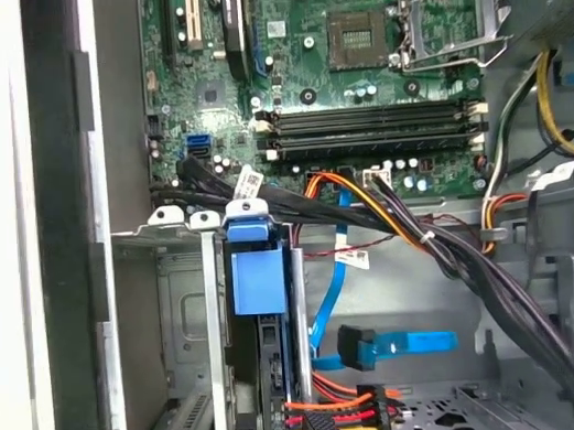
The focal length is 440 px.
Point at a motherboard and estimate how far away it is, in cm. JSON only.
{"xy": [291, 87], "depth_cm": 31.8}
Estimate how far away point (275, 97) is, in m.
0.318
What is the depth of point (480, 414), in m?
0.281
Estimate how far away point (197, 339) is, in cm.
33.9
